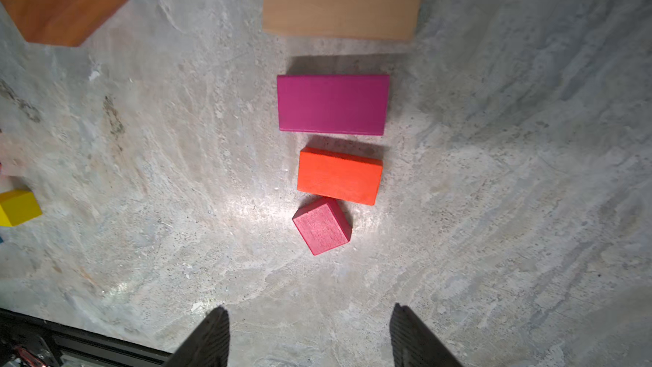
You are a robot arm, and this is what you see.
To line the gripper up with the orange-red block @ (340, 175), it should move 2 centimetres right and 3 centimetres up.
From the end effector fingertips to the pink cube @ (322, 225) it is 8 centimetres.
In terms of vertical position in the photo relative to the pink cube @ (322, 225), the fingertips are further down.
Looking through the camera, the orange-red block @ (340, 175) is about 15 centimetres away.
